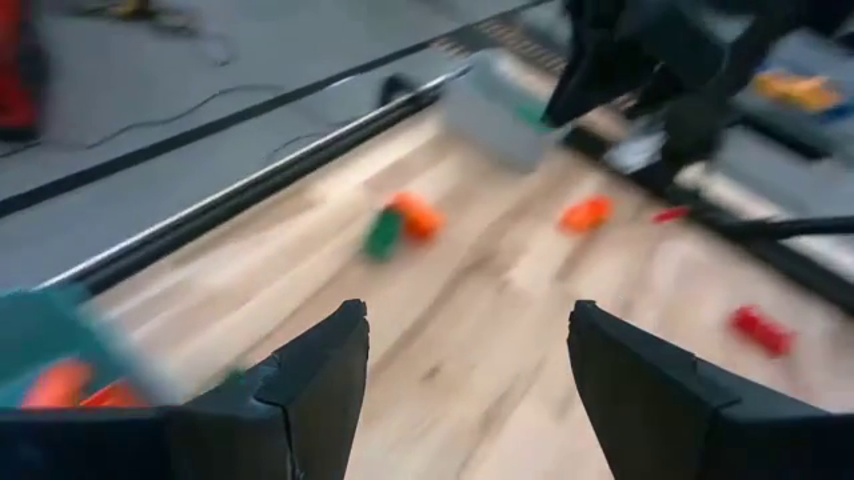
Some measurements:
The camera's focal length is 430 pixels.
Input: Suppose a robot must pull the teal bin seen at x=51, y=332, not push it, so it lines up with the image centre. Which side of the teal bin seen at x=51, y=332 should the gripper hold, left or right?
Output: Right.
Input: A hand reaching in from which edge of the photo is less likely to knock the teal bin seen at x=51, y=332, right or left?
Output: Right.
